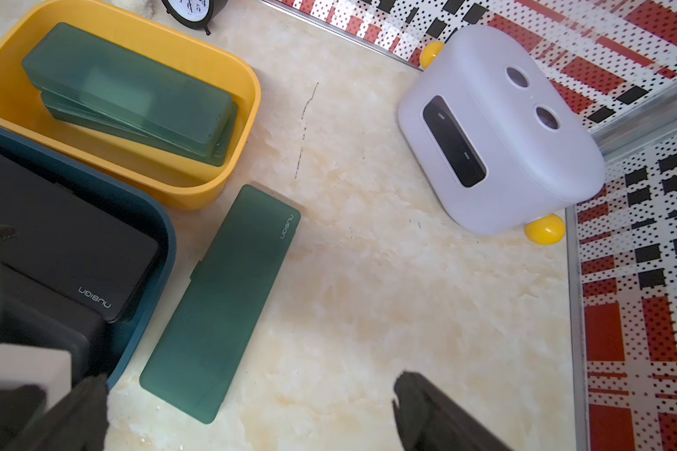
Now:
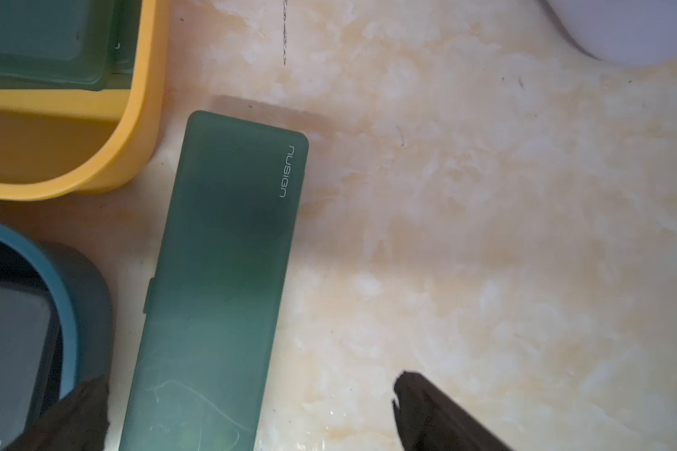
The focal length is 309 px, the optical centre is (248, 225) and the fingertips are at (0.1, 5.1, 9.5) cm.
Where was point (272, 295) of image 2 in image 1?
[261, 296]
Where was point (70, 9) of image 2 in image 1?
[207, 124]
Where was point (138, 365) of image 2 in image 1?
[177, 308]
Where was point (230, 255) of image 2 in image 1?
[245, 263]
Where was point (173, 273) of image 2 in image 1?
[212, 262]
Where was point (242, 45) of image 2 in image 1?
[275, 163]
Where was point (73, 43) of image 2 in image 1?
[206, 137]
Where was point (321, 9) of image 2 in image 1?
[319, 159]
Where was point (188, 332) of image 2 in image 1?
[211, 298]
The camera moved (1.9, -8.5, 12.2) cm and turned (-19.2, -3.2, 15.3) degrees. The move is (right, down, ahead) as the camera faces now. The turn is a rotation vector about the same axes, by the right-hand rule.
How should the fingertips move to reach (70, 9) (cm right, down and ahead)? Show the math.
Same point in image 1: (207, 124)
Lens distortion: small
Without the rotation = (207, 124) rotated by (19.2, 3.2, -15.3) degrees = (174, 9)
Shift in x = 174 − 70 = 104 px
Pixels from centre = 174 − 248 = -74 px
Depth = (focal length × move right − pixels from centre × move ahead) / shift = (309 × 1.9 − (-74) × 12.2) / 104 = (587.1 − (-902.8)) / 104 = 1489.9 / 104 = 14.3 cm
Right of the camera ≈ -8.3 cm
Down from the camera ≈ -9.3 cm
Offset = (right, down, depth) − fingertips = (-8.3, -9.3, 14.3) − (0.1, 5.1, 9.5) = (-8.4, -14.4, 4.8) cm
Between the fingers? no
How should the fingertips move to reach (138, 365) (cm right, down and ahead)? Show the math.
Same point in image 1: (177, 308)
Lens distortion: small
Without the rotation = (177, 308) rotated by (19.2, 3.2, -15.3) degrees = (207, 216)
Shift in y = 216 − 365 = -149 px
Pixels from centre = 216 − 225 = -9 px
Depth = (focal length × move down − pixels from centre × move ahead) / shift = (309 × (-8.5) − (-9) × 12.2) / (-149) = (-2626.5 − (-109.8)) / (-149) = -2516.7 / (-149) = 16.9 cm
Right of the camera ≈ -6.0 cm
Down from the camera ≈ 7.1 cm
Offset = (right, down, depth) − fingertips = (-6.0, 7.1, 16.9) − (0.1, 5.1, 9.5) = (-6.1, 2.0, 7.4) cm
Between the fingers? no
